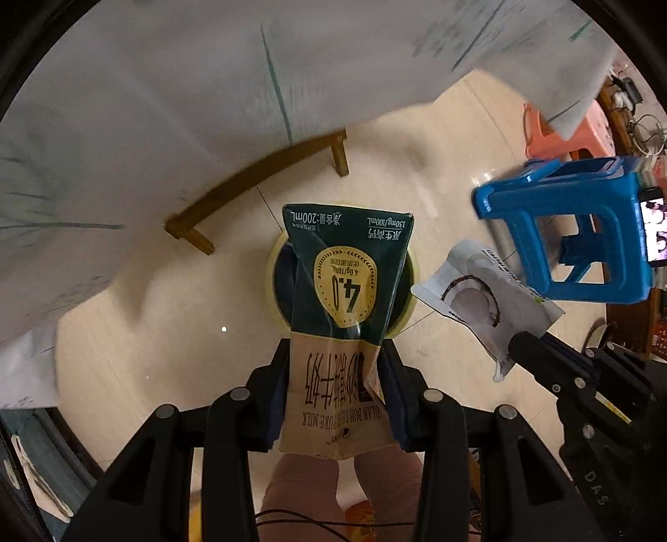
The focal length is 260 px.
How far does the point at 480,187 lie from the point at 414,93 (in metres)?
0.594

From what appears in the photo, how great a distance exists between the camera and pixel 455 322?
2.183 feet

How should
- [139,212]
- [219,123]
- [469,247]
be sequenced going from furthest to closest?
[469,247] > [139,212] > [219,123]

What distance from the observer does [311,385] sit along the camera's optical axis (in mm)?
91

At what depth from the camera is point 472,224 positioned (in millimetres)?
637

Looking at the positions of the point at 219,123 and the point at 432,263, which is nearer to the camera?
the point at 219,123

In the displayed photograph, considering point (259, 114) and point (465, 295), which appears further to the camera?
point (465, 295)

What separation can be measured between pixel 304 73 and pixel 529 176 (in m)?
0.653

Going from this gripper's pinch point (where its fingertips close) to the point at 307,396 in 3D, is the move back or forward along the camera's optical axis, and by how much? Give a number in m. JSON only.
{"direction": "back", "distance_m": 0.040}

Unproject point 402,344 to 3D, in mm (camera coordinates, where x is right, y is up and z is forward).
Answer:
(188, -167, 661)

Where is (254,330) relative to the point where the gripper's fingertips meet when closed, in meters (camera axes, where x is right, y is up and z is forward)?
(-0.200, -0.089, 0.497)

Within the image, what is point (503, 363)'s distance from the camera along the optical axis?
0.111 metres

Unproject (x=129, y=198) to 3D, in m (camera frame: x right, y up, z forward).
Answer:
(-0.099, 0.041, 0.091)

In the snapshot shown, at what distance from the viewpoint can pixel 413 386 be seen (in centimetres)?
8.0

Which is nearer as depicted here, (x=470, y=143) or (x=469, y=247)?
(x=469, y=247)

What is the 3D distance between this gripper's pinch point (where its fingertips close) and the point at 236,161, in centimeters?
11.9

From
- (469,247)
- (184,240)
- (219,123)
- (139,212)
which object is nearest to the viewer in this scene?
(219,123)

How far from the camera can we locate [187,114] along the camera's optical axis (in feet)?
0.229

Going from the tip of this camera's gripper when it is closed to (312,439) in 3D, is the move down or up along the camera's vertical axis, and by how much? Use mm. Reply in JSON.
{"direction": "down", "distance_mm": 28}

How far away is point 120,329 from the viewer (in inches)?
23.41

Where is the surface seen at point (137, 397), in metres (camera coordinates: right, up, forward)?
(-0.667, -0.393, 0.622)

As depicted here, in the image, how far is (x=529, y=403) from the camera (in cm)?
74.6

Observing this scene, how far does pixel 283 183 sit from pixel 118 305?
0.624 metres

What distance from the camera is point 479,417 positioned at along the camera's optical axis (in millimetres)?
64

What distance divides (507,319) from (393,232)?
83mm

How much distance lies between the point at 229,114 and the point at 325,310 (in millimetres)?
91

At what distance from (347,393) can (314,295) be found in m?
0.040
